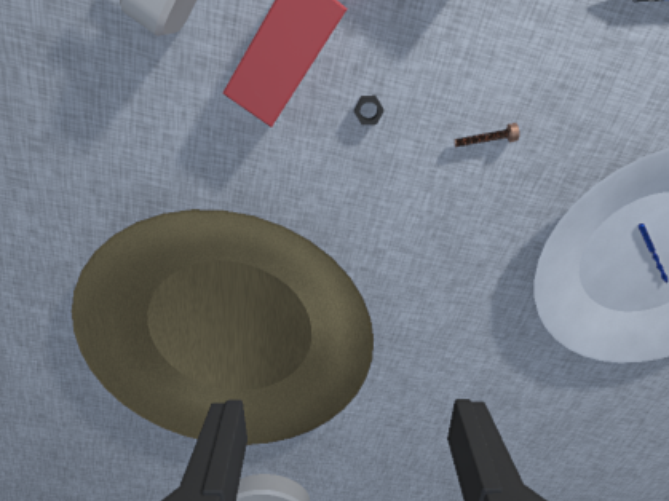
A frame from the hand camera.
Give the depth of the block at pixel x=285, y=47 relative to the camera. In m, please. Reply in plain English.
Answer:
The distance between the lens and the block at pixel x=285, y=47 is 0.244 m.
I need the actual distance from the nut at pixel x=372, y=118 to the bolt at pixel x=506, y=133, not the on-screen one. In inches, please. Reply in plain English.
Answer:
A straight line from the nut at pixel x=372, y=118 to the bolt at pixel x=506, y=133 would be 3.3 in long.
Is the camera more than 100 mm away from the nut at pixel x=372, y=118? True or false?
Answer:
true
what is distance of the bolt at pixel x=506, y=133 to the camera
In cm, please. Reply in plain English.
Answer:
The camera sees the bolt at pixel x=506, y=133 at a depth of 28.2 cm.
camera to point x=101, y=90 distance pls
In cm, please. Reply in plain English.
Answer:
Relative to the camera, point x=101, y=90 sits at a depth of 28.2 cm.
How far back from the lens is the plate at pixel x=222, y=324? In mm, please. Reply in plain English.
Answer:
In camera coordinates, the plate at pixel x=222, y=324 has a depth of 362 mm.
